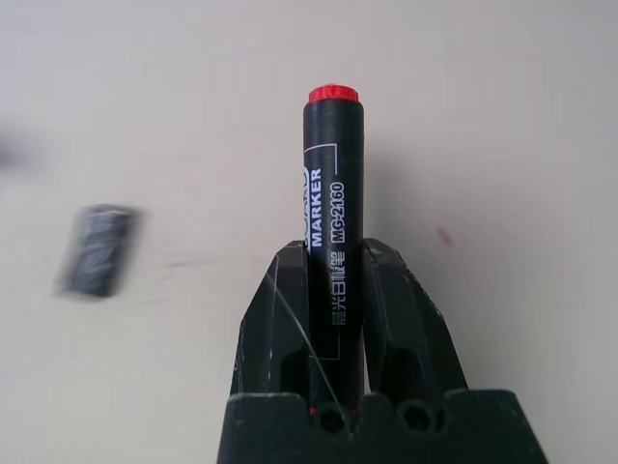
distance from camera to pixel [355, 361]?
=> 4.4 in
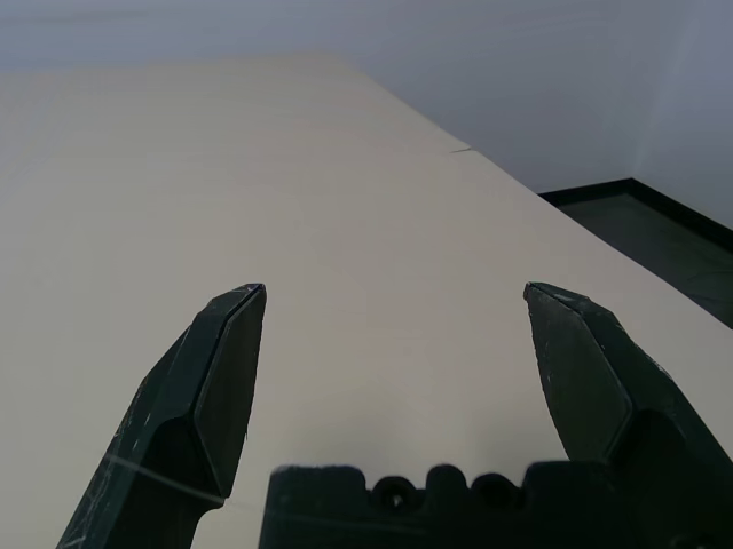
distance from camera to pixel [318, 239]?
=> 13.5 in
